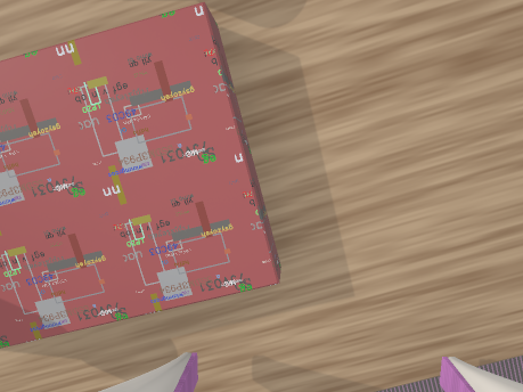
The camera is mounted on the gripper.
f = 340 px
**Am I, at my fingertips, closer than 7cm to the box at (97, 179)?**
no

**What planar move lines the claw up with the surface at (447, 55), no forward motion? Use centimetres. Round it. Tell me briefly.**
Correction is 5cm right and 14cm up.

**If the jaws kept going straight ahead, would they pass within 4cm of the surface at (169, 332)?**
no

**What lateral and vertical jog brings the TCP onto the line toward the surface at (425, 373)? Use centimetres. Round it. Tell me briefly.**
The offset is 6cm right and 1cm down.

